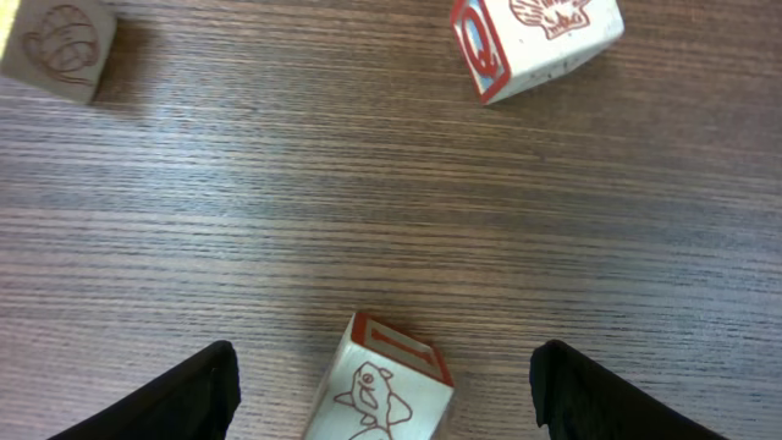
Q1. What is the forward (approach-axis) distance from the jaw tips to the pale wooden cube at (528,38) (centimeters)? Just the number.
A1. 3.8

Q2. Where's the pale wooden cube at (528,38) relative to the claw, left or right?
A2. right

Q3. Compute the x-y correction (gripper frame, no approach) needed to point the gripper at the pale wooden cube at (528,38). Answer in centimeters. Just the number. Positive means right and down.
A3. [3.5, -7.0]

